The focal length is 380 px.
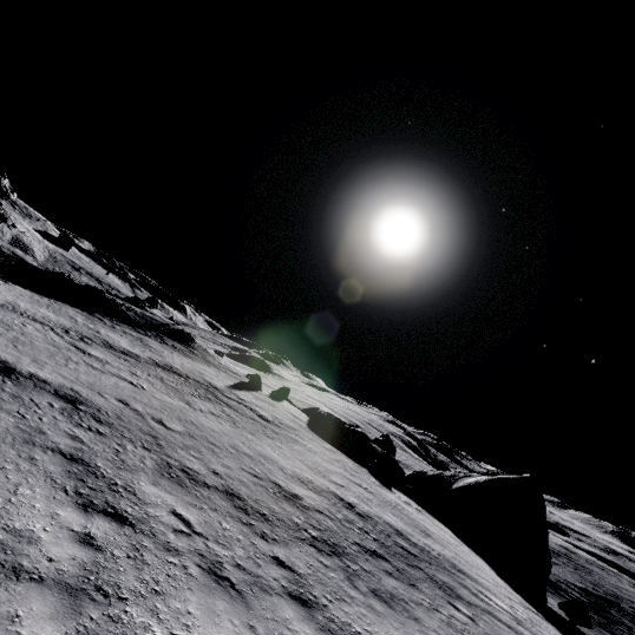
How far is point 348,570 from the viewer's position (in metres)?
9.82

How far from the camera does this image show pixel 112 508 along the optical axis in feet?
25.1

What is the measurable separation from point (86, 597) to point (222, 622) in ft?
6.61

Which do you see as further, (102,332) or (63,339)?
(102,332)

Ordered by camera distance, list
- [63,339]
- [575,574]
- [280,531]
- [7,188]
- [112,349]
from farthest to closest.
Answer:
[7,188]
[575,574]
[112,349]
[63,339]
[280,531]

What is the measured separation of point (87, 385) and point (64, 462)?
6.95 metres

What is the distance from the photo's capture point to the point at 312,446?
23.9 meters

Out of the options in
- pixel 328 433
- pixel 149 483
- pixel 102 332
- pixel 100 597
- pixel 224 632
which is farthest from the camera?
pixel 328 433

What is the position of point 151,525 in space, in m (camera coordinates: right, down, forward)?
(-3.20, 4.07, 7.69)

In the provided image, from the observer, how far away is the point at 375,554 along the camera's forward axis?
39.1ft

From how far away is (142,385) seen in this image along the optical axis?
18.8 meters

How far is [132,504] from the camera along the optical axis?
8.11 metres

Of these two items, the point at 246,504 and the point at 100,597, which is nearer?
the point at 100,597

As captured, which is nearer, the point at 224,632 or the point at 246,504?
the point at 224,632

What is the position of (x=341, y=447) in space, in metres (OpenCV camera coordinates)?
(2.24, 11.43, 33.28)

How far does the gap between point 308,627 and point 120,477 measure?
5.14 m

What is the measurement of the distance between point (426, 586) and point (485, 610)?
232 centimetres

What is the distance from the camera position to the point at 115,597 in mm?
5547

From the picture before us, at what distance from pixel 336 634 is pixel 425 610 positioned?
3930 mm

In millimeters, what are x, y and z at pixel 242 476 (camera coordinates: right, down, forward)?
(-2461, 5337, 13000)

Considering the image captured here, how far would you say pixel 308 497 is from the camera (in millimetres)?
14165

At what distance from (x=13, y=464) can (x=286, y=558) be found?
19.3 feet

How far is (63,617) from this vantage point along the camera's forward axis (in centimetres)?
487
